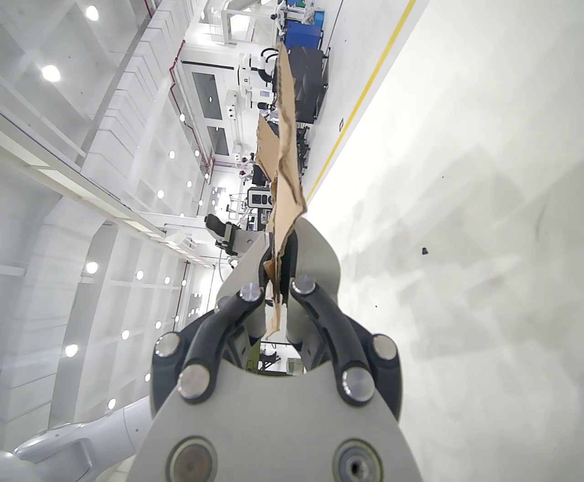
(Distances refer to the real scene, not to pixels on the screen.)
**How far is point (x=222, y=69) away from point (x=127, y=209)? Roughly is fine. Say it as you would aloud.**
Four hundred twenty-five centimetres

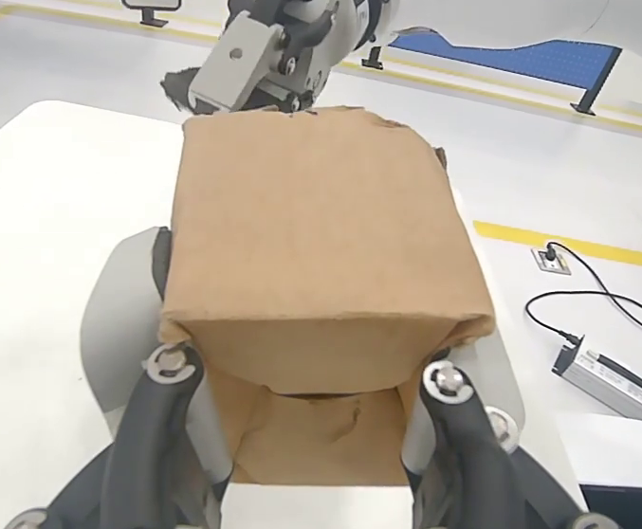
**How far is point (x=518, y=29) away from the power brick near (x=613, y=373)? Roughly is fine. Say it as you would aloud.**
One hundred seventeen centimetres

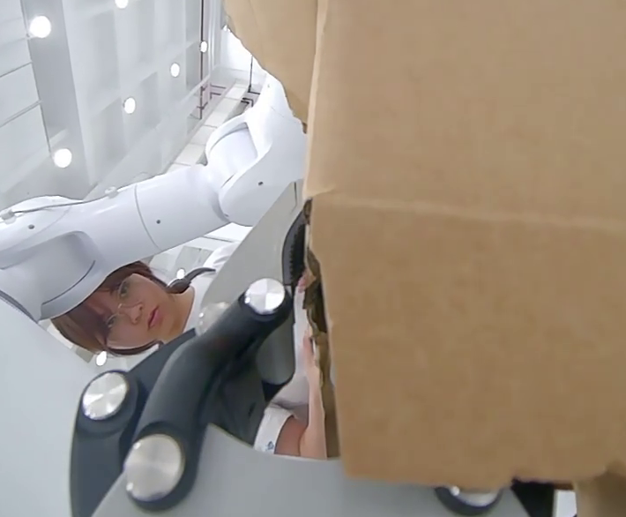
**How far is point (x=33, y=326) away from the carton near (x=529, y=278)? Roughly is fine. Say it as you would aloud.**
Forty-five centimetres

